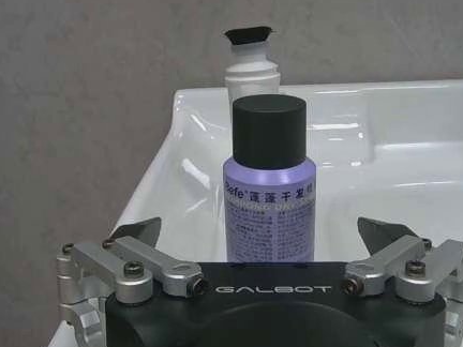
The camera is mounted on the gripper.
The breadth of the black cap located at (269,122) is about 32 mm.
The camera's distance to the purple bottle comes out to 181 mm.
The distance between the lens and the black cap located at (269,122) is 178 mm.
